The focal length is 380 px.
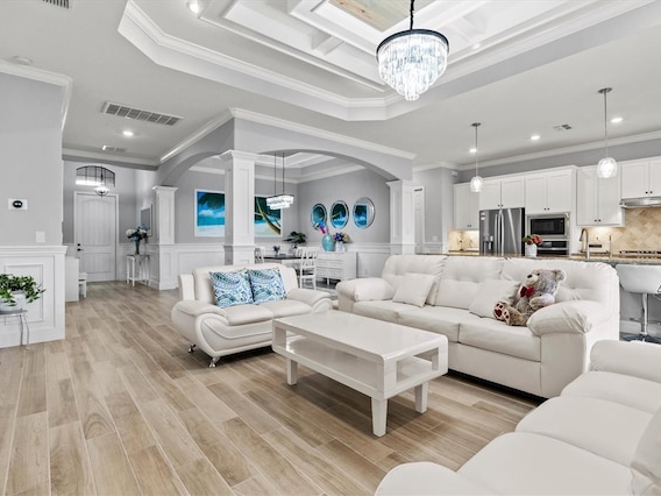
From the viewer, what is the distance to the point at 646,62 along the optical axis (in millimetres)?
3383

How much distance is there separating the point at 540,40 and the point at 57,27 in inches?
164

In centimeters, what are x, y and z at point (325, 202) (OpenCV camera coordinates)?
(-13, -120, 982)

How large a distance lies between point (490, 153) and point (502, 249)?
1856 millimetres

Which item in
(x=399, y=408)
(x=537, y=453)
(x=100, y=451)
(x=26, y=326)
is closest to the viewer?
(x=537, y=453)

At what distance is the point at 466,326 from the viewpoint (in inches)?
113

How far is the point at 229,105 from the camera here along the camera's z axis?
15.4 feet

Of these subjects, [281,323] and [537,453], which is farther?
[281,323]

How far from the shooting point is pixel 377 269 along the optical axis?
8.41 metres

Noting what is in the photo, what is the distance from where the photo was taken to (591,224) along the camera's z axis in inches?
239

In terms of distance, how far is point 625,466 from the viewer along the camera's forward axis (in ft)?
3.49

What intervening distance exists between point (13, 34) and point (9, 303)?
2423mm

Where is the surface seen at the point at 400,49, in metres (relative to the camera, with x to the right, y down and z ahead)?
(0.46, -1.30, 2.44)

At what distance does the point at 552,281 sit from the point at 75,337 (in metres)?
4.85

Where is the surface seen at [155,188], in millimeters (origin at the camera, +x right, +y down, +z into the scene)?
(-3649, -1252, 8032)

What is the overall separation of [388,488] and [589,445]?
71 cm

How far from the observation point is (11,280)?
386cm

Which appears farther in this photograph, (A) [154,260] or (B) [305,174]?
(B) [305,174]

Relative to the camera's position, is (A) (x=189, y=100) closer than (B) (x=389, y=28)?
No

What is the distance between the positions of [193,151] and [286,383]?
14.9ft

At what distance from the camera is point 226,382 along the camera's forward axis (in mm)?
2978

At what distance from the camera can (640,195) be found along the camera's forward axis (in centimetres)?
551

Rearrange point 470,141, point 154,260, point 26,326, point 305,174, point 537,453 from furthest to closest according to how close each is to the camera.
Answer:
point 305,174 → point 154,260 → point 470,141 → point 26,326 → point 537,453
